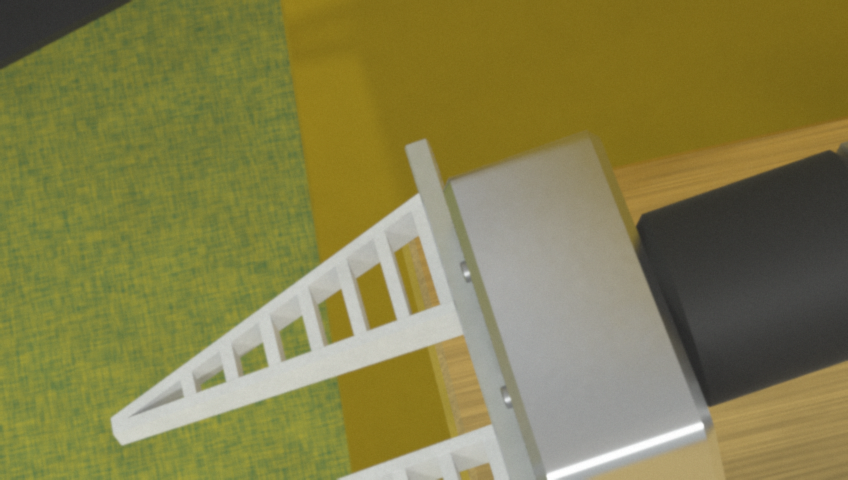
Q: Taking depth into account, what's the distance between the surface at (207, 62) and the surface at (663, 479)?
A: Estimated: 128.7 centimeters.
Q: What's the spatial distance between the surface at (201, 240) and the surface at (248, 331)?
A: I get 113.1 centimeters.
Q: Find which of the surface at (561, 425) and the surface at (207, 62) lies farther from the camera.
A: The surface at (207, 62) is deeper.
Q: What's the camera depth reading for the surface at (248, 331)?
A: 43.7 centimeters from the camera.
